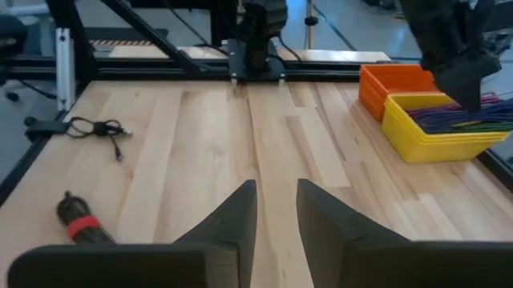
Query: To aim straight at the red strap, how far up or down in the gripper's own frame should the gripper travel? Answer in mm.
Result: Down: 128 mm.
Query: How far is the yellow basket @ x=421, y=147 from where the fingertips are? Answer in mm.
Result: About 371 mm.
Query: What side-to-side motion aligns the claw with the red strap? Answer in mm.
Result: Left: 200 mm.
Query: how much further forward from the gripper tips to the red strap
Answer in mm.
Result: About 145 mm.
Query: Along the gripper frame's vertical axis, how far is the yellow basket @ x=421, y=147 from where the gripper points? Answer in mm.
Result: Down: 84 mm.
